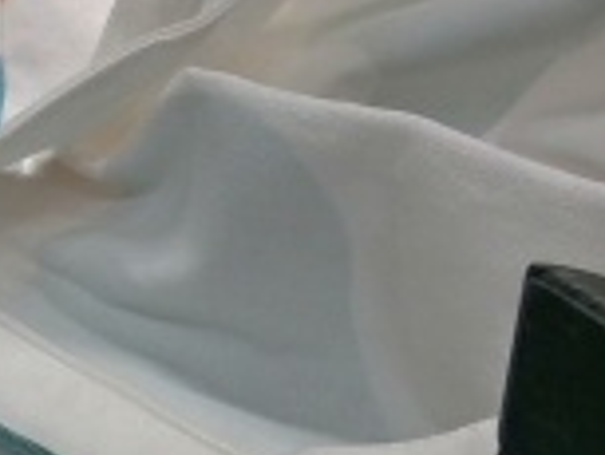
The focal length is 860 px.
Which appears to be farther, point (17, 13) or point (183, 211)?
point (17, 13)

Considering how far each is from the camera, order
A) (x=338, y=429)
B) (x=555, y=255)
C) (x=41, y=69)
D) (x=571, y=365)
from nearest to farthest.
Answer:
1. (x=571, y=365)
2. (x=555, y=255)
3. (x=338, y=429)
4. (x=41, y=69)

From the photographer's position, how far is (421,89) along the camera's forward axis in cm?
28.5

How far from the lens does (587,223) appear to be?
6.96 inches

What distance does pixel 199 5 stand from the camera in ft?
0.780

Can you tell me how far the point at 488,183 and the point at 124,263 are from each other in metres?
0.097

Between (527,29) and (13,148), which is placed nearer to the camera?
(13,148)

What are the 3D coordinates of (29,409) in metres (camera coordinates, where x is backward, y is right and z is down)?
(-0.196, -0.065, 0.044)

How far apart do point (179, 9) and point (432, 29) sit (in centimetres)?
7.9

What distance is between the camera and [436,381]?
20.0 centimetres

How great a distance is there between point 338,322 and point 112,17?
104 mm

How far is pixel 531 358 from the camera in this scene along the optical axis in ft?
0.333

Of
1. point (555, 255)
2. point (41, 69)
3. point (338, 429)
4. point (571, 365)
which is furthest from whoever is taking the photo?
point (41, 69)

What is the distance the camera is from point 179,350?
8.73 inches

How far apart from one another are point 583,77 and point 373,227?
11.8 cm

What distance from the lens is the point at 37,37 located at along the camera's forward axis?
0.262 m

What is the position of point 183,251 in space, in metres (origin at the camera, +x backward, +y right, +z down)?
(-0.217, -0.030, 0.006)

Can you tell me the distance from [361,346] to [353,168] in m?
0.043

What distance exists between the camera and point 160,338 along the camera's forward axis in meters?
0.224

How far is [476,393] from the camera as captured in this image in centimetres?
19.7

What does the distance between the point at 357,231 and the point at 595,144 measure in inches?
4.72

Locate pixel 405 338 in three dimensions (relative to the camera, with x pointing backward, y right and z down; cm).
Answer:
(-20.1, 2.2, 2.5)

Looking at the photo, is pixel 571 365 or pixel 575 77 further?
pixel 575 77
